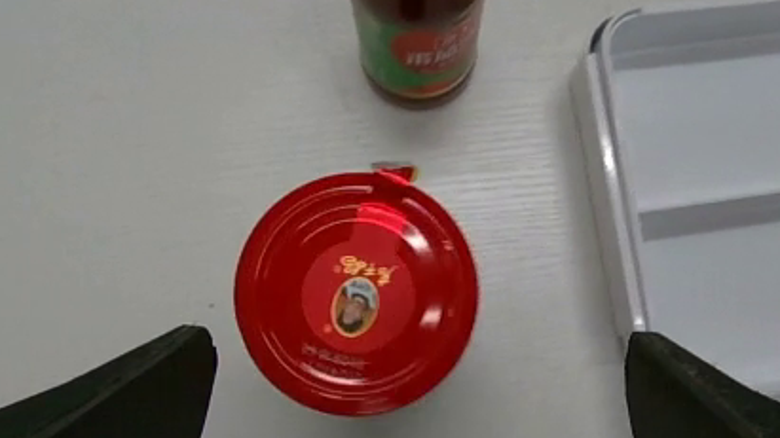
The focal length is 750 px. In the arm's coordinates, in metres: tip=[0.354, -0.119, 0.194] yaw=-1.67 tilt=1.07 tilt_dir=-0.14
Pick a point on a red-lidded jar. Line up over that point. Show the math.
Red-lidded jar: pixel (355, 273)
Spot straight below the gripper: (410, 360)
Error right in the picture ~ -0.014 m
Error up in the picture ~ 0.023 m
Picture right, in the arm's axes = (cos(yaw), sin(yaw)) = (cos(-1.67), sin(-1.67)) = (-0.099, -0.995)
Picture up, in the arm's axes = (-sin(yaw), cos(yaw)) = (0.995, -0.099)
Move = error right * picture right + error up * picture up = -0.014 * (-0.099, -0.995) + 0.023 * (0.995, -0.099) = (0.024, 0.012) m
Target = tip + move = (0.354, -0.119) + (0.024, 0.012) = (0.378, -0.107) m
Length of the move = sqrt(0.024**2 + 0.012**2) = 0.027 m
Lined up before moving (within 0.02 m)? 0.027 >= 0.02, so no
